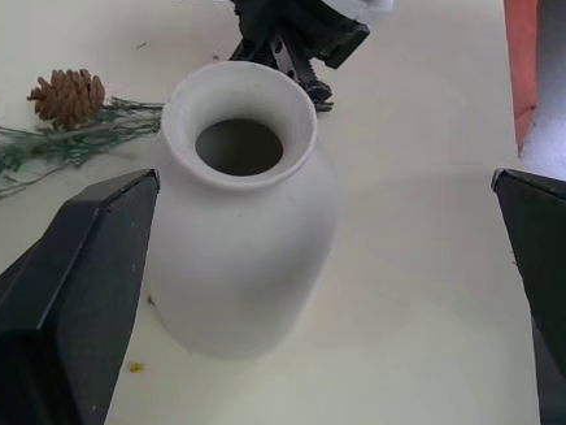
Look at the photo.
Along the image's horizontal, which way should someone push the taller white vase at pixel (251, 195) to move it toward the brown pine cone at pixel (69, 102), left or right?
Left.

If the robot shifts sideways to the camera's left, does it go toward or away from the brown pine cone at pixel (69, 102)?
Toward.

